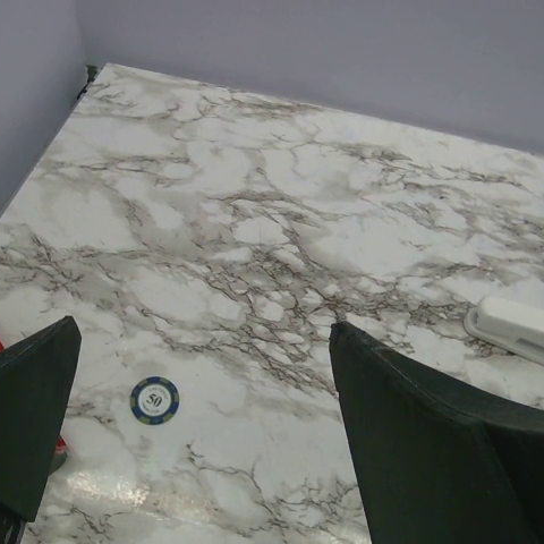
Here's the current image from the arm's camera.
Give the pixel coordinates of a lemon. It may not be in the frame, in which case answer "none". none
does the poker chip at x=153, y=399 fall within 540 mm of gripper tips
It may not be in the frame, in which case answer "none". yes
